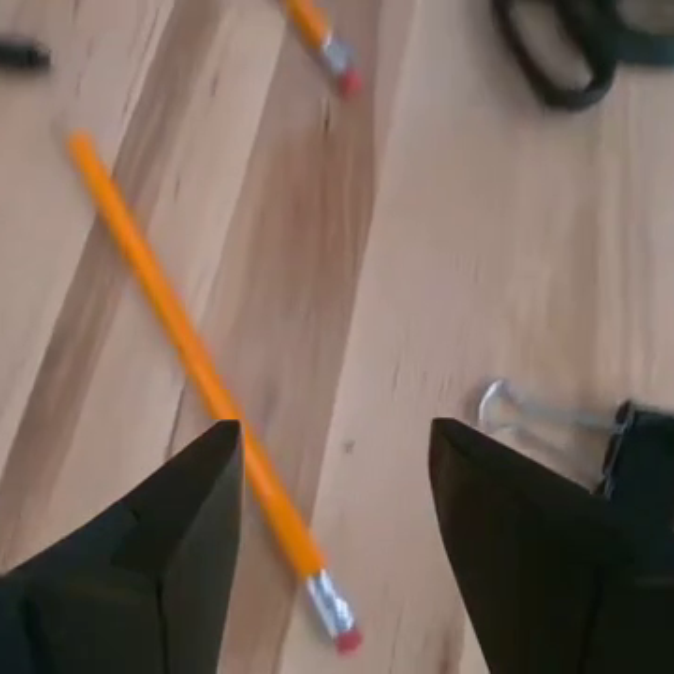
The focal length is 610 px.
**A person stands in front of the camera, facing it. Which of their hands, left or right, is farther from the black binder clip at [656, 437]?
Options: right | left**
right

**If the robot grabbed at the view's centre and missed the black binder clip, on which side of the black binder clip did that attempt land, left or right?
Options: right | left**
left

